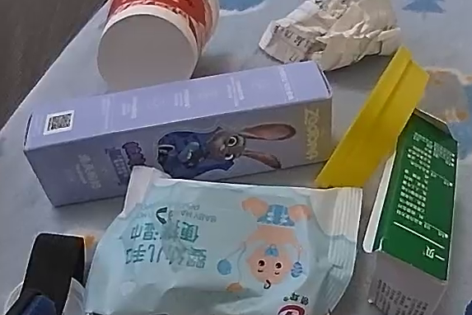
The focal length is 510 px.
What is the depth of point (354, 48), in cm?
29.1
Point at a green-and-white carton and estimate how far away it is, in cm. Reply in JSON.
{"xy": [408, 235], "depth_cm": 17.3}
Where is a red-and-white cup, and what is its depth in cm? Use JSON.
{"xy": [161, 19], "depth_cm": 24.4}
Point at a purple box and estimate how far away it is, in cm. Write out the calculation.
Pixel: (240, 124)
Opposite edges: (27, 159), (331, 108)
Size in the image = sqrt((331 - 27)^2 + (159 - 108)^2) = 308 px
Physical size: about 14.8 cm
Depth = focal length * physical size / size in the image = 510 * 14.8 / 308 = 24.5 cm
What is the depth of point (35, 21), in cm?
85.7
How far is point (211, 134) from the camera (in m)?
0.237
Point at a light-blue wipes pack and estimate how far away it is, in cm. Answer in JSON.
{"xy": [267, 257], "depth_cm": 19.6}
